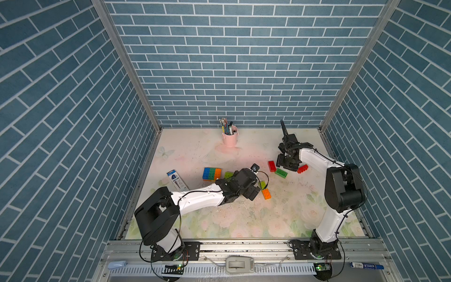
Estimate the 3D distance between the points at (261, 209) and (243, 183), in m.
0.307
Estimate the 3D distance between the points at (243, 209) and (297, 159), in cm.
37.6
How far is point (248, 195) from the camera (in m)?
0.758
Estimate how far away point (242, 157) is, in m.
1.078
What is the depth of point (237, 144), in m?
1.150
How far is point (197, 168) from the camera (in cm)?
103.4
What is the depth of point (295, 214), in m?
0.862
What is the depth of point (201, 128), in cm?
127.6
